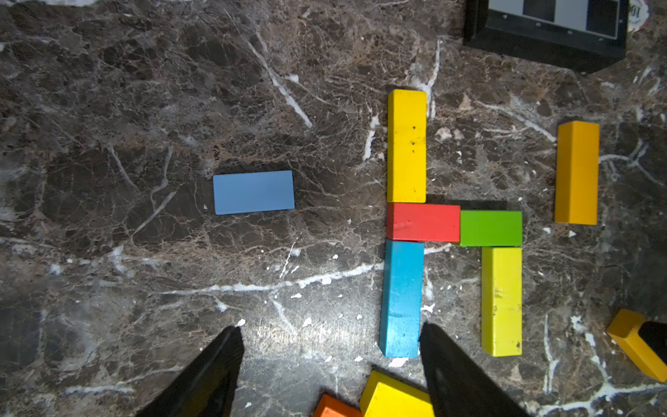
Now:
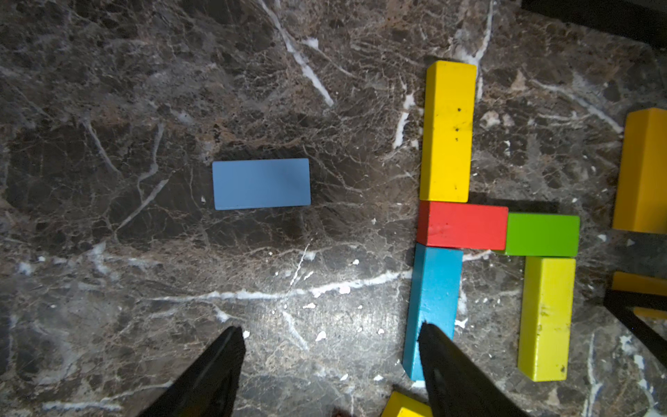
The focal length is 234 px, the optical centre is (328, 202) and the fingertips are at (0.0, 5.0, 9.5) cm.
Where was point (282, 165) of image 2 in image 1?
[270, 176]
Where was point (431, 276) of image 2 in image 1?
[398, 266]
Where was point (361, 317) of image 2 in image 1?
[341, 305]
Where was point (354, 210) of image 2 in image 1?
[332, 213]
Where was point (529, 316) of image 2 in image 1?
[487, 299]
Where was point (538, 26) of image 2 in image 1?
[478, 58]
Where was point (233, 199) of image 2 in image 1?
[230, 205]
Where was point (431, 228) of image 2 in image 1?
[396, 224]
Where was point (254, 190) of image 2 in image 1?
[247, 197]
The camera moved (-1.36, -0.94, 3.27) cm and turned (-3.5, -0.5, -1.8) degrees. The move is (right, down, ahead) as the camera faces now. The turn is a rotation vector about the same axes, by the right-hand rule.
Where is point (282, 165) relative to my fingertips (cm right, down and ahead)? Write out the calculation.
Same point in image 1: (270, 176)
Lens distortion: small
Without the rotation = (270, 176) rotated by (3.5, 0.5, 1.8) degrees = (273, 160)
Disparity in x = 273 - 282 = -9 px, too small to triangulate
Estimated depth ≈ 15.0 cm
Right of the camera = (x - centre x) * depth / focal length = (282 - 328) * 15.0 / 234 = -2.9 cm
Down from the camera = (y - centre y) * depth / focal length = (165 - 202) * 15.0 / 234 = -2.4 cm
From the fingertips = (right, down, depth) - fingertips = (-2.9, -2.4, 15.0) - (0.0, 5.0, 9.5) = (-2.9, -7.4, 5.5) cm
Would closing now pinch that exact spot? no
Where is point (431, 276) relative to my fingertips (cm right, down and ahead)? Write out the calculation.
Same point in image 1: (398, 266)
Lens distortion: small
Without the rotation = (398, 266) rotated by (3.5, 0.5, 1.8) degrees = (397, 253)
Disparity in x = 397 - 431 = -34 px
Pixels from centre = 397 - 328 = 69 px
Depth = (focal length * move right - pixels from centre * move ahead) / disparity = (234 * (-1.36) - 69 * 3.27) / (-34) = (-318.24 - 225.63) / (-34) = -543.87 / (-34) = 16.0 cm
Right of the camera ≈ 7.1 cm
Down from the camera ≈ 4.7 cm
From the fingertips = (right, down, depth) - fingertips = (7.1, 4.7, 16.0) - (0.0, 5.0, 9.5) = (7.1, -0.3, 6.5) cm
Would closing now pinch that exact spot? no
